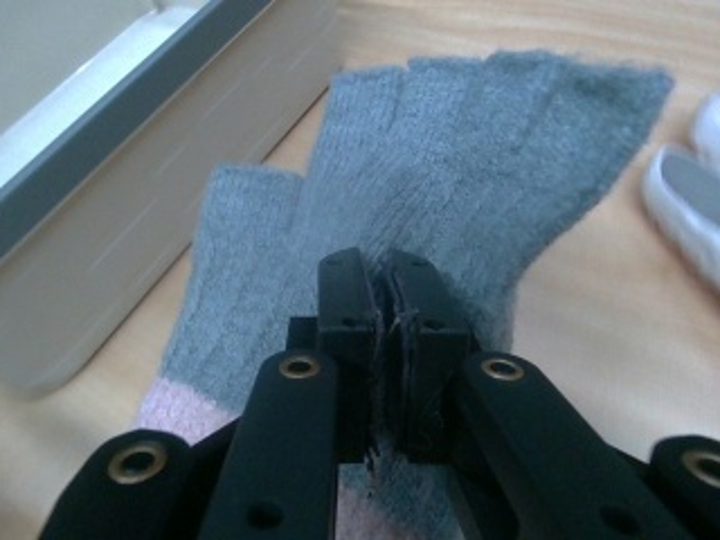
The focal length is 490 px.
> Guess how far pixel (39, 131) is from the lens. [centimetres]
About 28.6 cm from the camera.
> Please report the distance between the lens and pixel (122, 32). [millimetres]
Roughly 325 mm.
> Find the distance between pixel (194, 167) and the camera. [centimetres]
It's roughly 20.2 cm from the lens.
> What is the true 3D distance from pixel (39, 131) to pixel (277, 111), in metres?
approx 0.165 m
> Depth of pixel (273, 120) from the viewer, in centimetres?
I'd say 23.8 cm.
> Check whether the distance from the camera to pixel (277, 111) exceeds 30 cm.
nope
